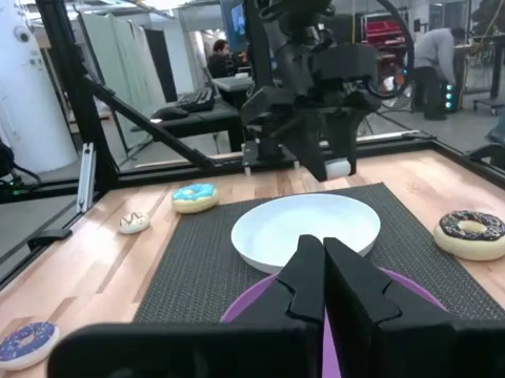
what's the in-plane offset to the blue sprinkled donut seen at (27,345) from the tool tip's line
Use a full sentence.
=> To aim the arm at the blue sprinkled donut seen at (27,345), jog it 0.254 m to the left and 0.187 m down.
find the forward offset of the blue sprinkled donut seen at (27,345) from the fingertips along the approach axis
Use a full sentence.
=> Moving straight along its axis, the tool tip reaches the level of the blue sprinkled donut seen at (27,345) after 0.145 m.
